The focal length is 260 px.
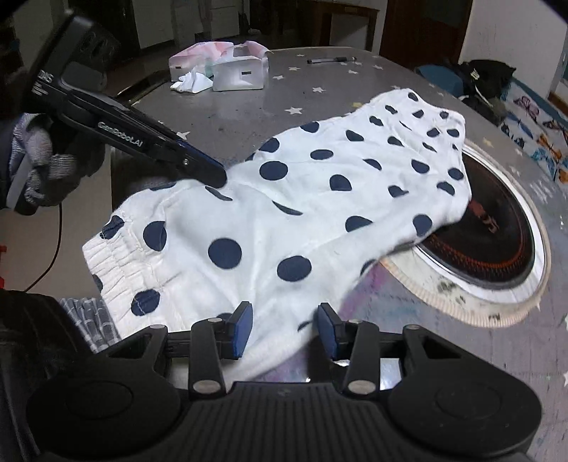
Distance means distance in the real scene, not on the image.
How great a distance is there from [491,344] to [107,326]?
1.234 feet

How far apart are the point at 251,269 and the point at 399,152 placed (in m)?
0.22

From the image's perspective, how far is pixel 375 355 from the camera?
72mm

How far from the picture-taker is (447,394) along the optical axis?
0.155ft

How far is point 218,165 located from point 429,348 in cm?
18.1

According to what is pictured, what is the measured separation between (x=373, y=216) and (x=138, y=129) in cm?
18.4

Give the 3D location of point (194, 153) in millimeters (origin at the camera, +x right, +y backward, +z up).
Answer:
(-64, -175, 67)

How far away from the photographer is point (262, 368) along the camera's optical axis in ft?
0.43

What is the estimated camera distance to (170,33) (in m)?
3.10

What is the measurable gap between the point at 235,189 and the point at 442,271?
0.617ft

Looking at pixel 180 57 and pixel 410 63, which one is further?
pixel 410 63

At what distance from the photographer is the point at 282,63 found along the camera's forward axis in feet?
1.57

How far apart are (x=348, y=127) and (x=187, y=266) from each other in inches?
9.44

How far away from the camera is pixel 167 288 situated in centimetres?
14.7

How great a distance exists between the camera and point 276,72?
441 mm

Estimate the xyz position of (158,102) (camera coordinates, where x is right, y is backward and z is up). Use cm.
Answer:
(-21.9, -37.7, 25.3)

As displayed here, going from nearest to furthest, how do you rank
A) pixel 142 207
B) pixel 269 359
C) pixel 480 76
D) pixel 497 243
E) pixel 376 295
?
pixel 269 359 < pixel 142 207 < pixel 376 295 < pixel 497 243 < pixel 480 76

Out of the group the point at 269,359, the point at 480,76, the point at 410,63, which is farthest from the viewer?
the point at 410,63

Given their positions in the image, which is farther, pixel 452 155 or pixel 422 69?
pixel 422 69

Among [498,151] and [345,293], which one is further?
[498,151]

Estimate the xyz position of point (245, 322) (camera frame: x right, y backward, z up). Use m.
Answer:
(-0.018, -0.117, -0.035)

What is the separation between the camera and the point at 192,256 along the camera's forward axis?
155 mm

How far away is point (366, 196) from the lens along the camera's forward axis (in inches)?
8.65
